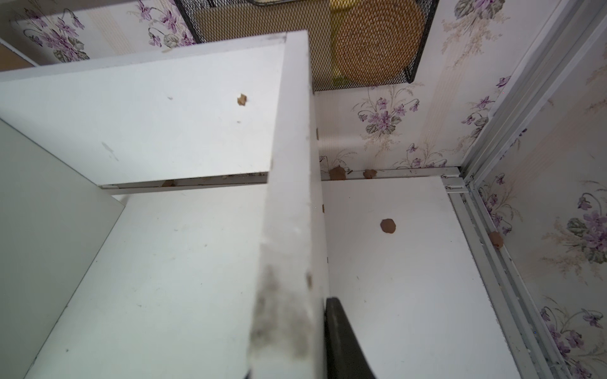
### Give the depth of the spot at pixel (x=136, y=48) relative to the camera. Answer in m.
about 0.367 meters

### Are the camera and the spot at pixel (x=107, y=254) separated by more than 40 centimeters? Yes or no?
no

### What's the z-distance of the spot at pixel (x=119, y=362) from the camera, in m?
about 0.127 meters

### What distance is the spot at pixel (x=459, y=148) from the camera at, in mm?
about 478 millimeters

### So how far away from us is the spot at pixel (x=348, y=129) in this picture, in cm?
about 45.7 centimeters

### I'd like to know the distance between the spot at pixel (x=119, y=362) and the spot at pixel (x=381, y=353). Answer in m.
about 0.325 meters

